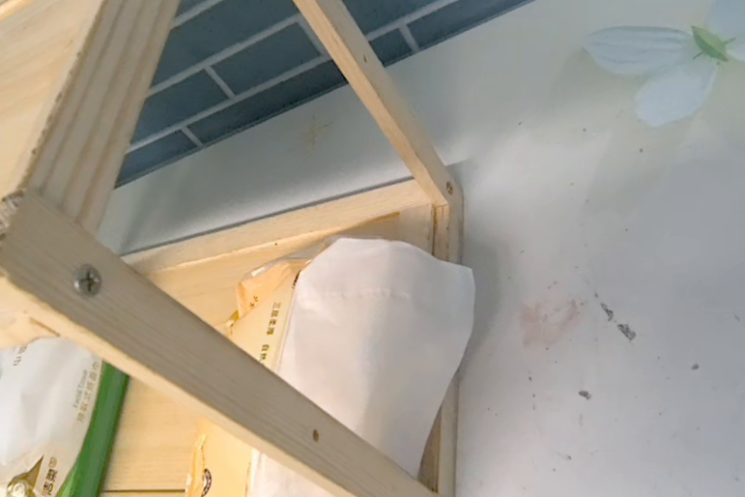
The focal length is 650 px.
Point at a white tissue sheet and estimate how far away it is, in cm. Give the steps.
Position in the image: (379, 328)
Edges: (292, 309), (454, 376)
Apparent size = √((454 - 292)² + (376 - 309)²) = 175 px
Actual size ≈ 8.0 cm
Depth = focal length · actual size / apparent size = 650 · 8.0 / 175 = 29.7 cm
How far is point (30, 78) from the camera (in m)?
0.225
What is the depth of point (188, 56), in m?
0.534
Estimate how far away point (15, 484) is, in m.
0.350
